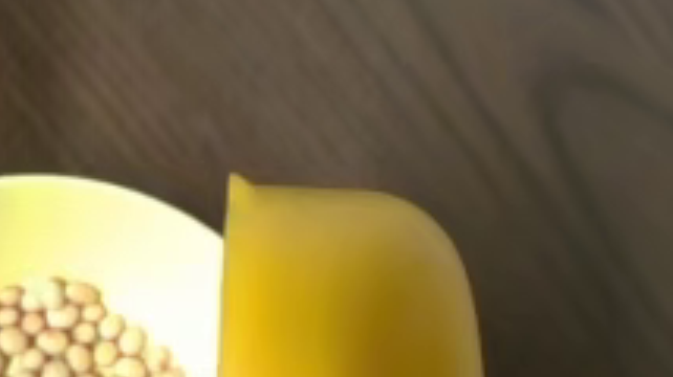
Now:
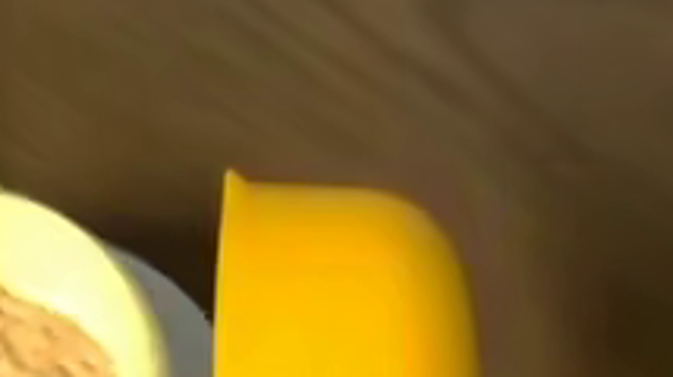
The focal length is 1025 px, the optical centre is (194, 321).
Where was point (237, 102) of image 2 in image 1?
[335, 128]
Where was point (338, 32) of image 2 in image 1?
[449, 88]
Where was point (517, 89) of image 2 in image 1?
[601, 210]
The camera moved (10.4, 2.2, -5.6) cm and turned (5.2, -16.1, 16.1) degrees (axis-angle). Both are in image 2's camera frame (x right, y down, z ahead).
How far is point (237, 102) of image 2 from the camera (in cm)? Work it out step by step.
Match in image 1: (335, 128)
Lens distortion: small
Corrected for the turn = (335, 128) rotated by (-5.2, 16.1, -16.1) degrees = (588, 136)
Disparity in x = 588 - 237 = 351 px
Pixels from centre = 588 - 194 = 394 px
Depth = (focal length * move right - pixels from centre * move ahead) / disparity = (1025 * 10.4 - 394 * (-5.6)) / 351 = (10660 - (-2206.4)) / 351 = 12866.4 / 351 = 36.7 cm
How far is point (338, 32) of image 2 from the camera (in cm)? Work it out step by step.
Match in image 1: (449, 88)
Lens distortion: small
Corrected for the turn = (449, 88) rotated by (-5.2, 16.1, -16.1) degrees = (701, 55)
Disparity in x = 701 - 338 = 363 px
Pixels from centre = 701 - 194 = 507 px
Depth = (focal length * move right - pixels from centre * move ahead) / disparity = (1025 * 10.4 - 507 * (-5.6)) / 363 = (10660 - (-2839.2)) / 363 = 13499.2 / 363 = 37.2 cm
